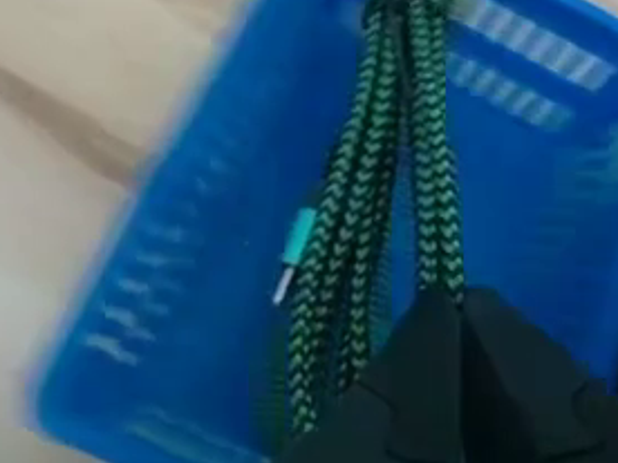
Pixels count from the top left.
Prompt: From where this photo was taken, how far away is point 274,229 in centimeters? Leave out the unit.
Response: 21.4

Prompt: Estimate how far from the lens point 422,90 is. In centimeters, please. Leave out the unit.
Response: 11.7

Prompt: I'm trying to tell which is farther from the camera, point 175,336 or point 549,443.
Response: point 175,336

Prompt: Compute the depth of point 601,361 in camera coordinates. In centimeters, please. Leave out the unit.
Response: 16.4

